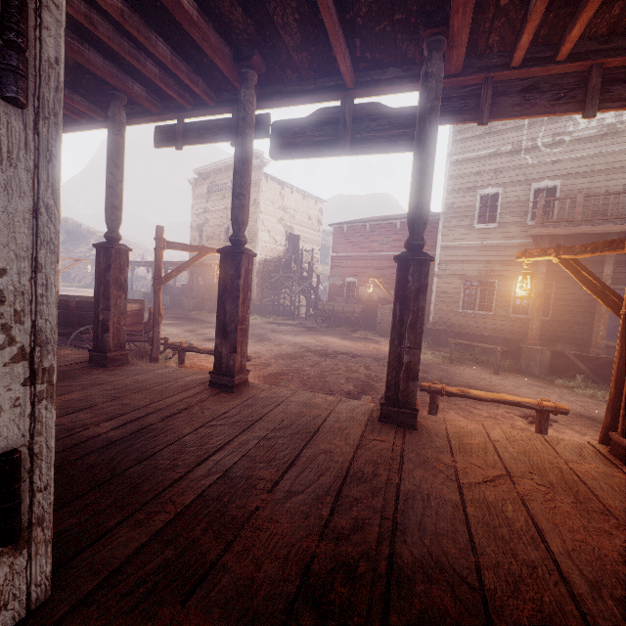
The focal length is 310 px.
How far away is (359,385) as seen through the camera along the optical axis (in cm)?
772

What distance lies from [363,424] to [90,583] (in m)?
2.21

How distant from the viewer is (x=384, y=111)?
3717 mm

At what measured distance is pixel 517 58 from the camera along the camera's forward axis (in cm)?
307

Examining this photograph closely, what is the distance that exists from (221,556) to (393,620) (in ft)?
2.50

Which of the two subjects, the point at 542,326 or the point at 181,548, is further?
the point at 542,326

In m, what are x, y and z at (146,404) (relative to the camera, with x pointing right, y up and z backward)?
(-1.62, -0.89, -3.05)

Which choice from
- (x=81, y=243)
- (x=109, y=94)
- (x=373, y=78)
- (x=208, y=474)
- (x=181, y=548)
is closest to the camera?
(x=181, y=548)

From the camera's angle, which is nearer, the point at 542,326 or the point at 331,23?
the point at 331,23

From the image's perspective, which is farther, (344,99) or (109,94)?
(109,94)

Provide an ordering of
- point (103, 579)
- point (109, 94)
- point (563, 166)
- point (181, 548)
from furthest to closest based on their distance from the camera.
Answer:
point (563, 166) > point (109, 94) > point (181, 548) > point (103, 579)

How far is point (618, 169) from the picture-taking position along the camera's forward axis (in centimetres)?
1133

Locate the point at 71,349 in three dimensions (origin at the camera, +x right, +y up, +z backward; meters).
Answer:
(-3.86, -0.59, -5.01)

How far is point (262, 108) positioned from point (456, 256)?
1292 cm

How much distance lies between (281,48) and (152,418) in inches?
158

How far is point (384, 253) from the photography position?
20.1 metres

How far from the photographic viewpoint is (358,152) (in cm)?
383

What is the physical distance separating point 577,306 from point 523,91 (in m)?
12.1

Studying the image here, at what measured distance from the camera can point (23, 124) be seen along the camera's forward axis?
962 millimetres

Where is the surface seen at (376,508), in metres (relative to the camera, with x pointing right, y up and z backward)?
(0.37, -1.13, -1.81)

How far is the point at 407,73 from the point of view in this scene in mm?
3502

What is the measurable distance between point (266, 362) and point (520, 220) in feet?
39.6

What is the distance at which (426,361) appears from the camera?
11531 mm
